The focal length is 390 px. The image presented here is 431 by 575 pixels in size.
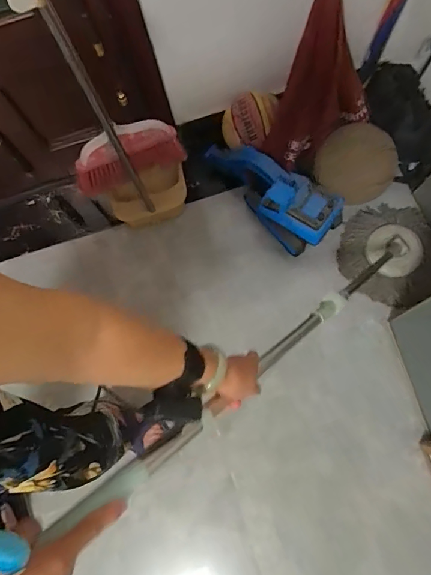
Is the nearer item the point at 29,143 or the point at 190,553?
the point at 190,553

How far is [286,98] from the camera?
3.565 ft

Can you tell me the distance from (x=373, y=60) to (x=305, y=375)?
0.970m

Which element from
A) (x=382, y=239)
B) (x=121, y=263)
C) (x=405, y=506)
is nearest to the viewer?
(x=405, y=506)

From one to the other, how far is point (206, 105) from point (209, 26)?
29.6cm

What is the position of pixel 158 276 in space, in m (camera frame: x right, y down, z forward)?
(-0.190, -0.037, 1.300)

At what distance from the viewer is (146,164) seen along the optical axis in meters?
1.130

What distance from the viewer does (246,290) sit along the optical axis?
1.259 meters

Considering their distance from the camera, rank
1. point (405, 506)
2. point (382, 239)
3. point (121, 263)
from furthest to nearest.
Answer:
1. point (121, 263)
2. point (382, 239)
3. point (405, 506)

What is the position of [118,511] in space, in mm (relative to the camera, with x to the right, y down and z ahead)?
(-100, 232, 405)

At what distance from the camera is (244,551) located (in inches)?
41.76

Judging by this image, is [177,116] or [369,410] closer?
[369,410]

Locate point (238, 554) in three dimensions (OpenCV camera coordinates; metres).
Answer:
(0.061, 0.722, 1.060)

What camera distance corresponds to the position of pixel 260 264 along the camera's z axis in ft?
4.144

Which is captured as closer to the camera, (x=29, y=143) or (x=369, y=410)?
(x=369, y=410)

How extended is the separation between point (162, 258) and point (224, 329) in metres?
0.314

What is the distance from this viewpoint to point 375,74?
1206 millimetres

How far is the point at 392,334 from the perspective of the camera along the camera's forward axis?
3.728ft

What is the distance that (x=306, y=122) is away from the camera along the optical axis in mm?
1123

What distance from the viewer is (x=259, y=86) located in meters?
1.230

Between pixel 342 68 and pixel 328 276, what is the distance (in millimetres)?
564

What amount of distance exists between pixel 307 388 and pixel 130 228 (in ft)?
2.491

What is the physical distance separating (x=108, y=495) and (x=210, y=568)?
2.759ft
